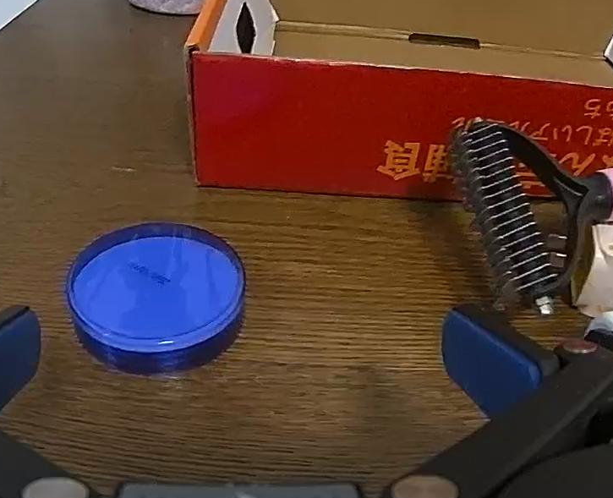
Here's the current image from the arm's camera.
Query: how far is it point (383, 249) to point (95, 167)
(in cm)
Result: 15.1 centimetres
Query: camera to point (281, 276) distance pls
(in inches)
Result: 10.1 inches
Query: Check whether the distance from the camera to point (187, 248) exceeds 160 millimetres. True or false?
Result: true
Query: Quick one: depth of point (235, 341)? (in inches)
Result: 9.0 inches
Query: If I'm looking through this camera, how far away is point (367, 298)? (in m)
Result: 0.251 metres
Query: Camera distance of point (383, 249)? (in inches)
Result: 10.8 inches
